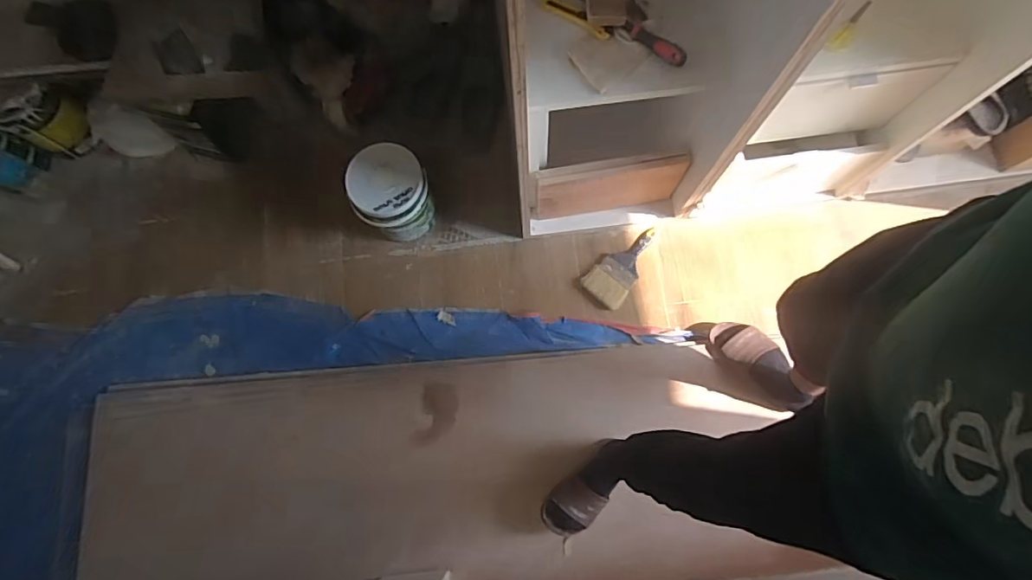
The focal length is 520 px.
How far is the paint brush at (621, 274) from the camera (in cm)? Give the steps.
Edge pixels: (655, 229), (591, 297)
Physical size parallel to the image plane ≈ 23.7 cm
Apparent size = √((655 − 591)² + (297 − 229)²) = 93 px
Distance = focal length × physical size ÷ apparent size = 520 × 23.7 ÷ 93 = 132.5 cm
